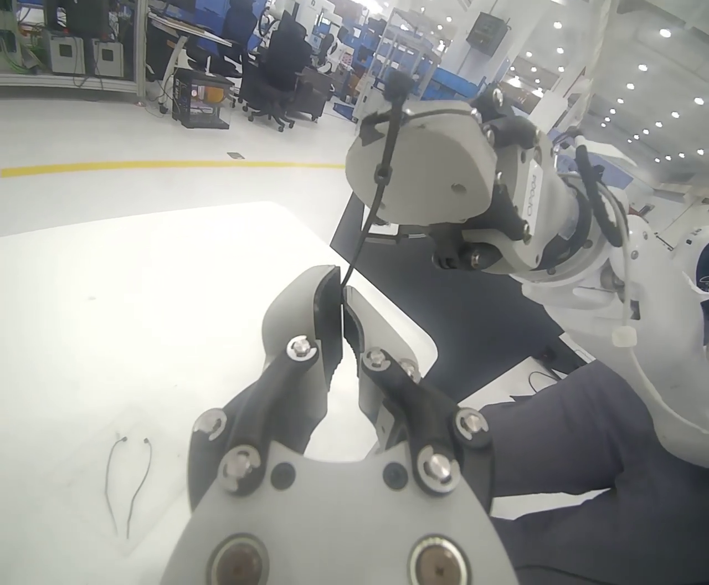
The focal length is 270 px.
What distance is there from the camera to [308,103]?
379.7cm

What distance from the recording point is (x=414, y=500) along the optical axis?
0.054 meters

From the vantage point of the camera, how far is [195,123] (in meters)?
2.434

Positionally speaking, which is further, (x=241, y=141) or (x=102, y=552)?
(x=241, y=141)

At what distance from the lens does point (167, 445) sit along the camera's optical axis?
0.928 ft

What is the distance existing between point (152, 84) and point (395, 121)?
11.911ft

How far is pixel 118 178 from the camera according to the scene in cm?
157.7

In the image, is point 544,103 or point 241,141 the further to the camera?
point 544,103

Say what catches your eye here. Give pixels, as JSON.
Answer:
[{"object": "thin black zip tie", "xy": [365, 234]}]

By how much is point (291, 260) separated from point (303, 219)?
5.300 feet

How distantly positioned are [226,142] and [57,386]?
2.861 meters

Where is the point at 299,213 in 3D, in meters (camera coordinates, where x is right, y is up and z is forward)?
(-0.363, 0.642, 2.153)

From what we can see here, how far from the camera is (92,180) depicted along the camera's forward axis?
1.471 m

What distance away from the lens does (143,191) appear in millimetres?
1580

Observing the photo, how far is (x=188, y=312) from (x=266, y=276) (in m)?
0.162

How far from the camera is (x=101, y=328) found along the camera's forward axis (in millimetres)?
339

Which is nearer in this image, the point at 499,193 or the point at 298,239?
the point at 499,193

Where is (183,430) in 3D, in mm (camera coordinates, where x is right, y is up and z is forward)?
(-188, -161, 299)
